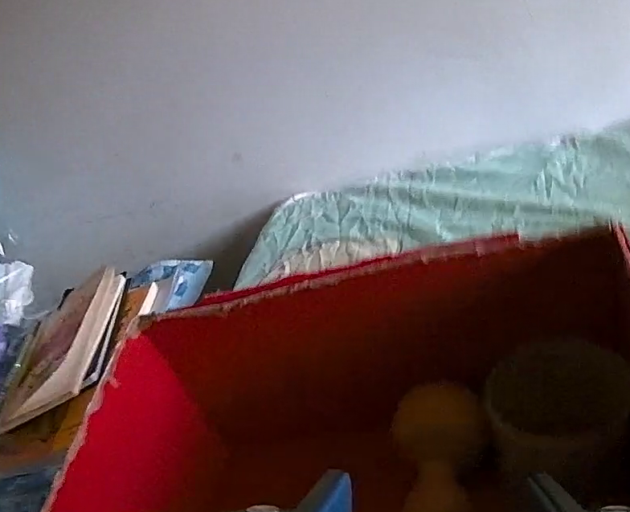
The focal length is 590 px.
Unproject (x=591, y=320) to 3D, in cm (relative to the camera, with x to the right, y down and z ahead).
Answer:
(15.2, 3.4, 30.5)

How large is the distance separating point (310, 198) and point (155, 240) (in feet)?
0.816

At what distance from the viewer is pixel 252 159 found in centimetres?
74.5

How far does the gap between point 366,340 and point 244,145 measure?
450 millimetres

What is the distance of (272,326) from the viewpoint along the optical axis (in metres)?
0.350

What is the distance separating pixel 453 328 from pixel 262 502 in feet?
0.579

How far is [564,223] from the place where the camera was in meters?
0.507

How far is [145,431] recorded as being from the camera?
0.349 m

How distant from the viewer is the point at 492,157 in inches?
25.80

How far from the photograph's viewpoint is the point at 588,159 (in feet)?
1.917

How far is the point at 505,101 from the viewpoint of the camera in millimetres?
638

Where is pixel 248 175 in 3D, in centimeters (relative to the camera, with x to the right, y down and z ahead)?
(-8.6, -10.2, 75.8)

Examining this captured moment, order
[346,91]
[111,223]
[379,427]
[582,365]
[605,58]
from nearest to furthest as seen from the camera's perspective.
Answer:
[582,365], [379,427], [605,58], [346,91], [111,223]

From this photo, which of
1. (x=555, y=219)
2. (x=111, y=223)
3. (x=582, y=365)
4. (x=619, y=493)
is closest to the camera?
(x=619, y=493)

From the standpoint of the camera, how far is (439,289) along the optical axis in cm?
31.5

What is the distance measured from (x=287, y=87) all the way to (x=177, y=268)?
0.825 ft

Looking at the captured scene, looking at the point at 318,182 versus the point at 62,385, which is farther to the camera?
the point at 318,182

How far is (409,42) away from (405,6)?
0.134 feet

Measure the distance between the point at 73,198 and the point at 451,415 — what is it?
693 mm

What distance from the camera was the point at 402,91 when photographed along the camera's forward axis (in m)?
0.659

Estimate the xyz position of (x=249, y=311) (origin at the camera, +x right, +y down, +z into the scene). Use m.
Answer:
(-0.038, 0.031, 0.346)

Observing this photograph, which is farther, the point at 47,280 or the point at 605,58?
the point at 47,280

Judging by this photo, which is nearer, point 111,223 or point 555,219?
point 555,219
